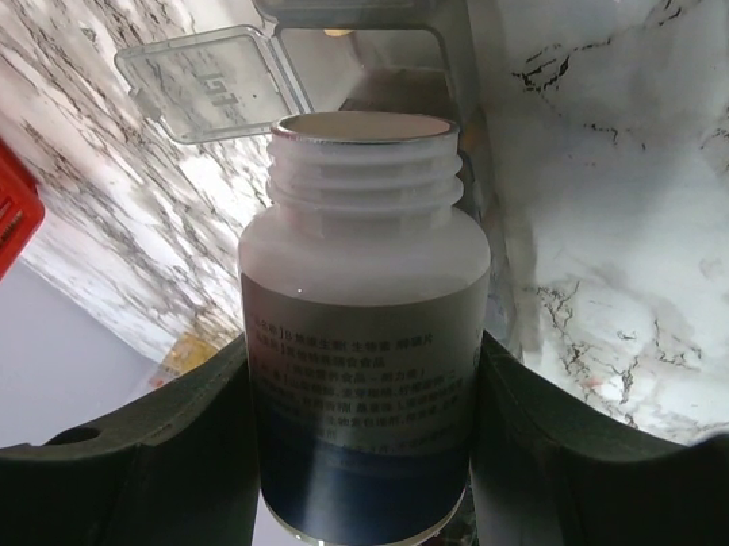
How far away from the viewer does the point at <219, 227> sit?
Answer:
Close to 10.6 inches.
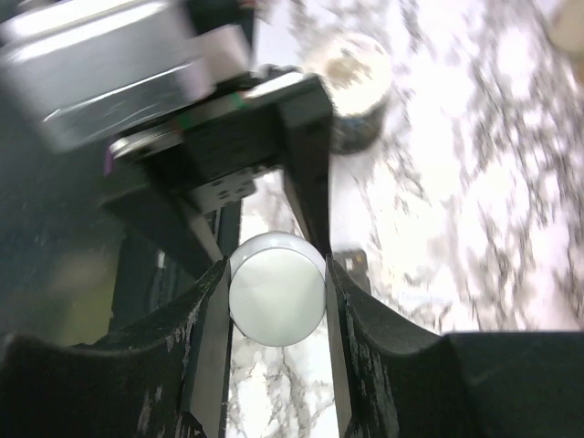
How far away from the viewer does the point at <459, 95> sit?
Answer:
Close to 17.9 inches.
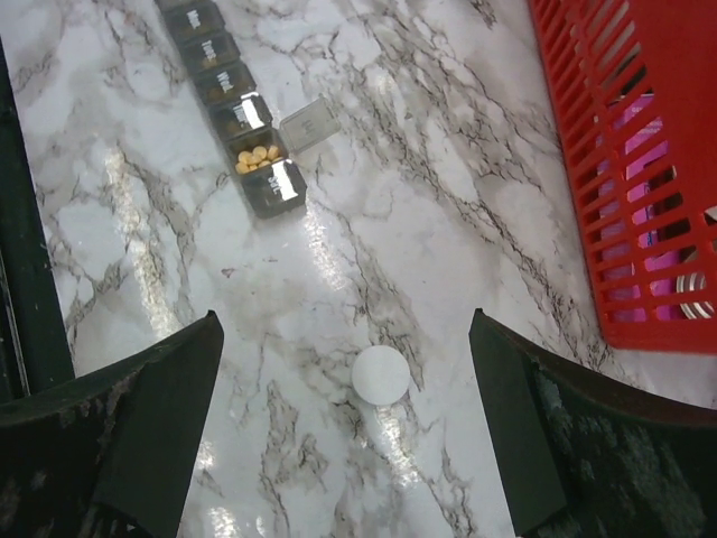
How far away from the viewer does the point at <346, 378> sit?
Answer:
Close to 11.5 inches.
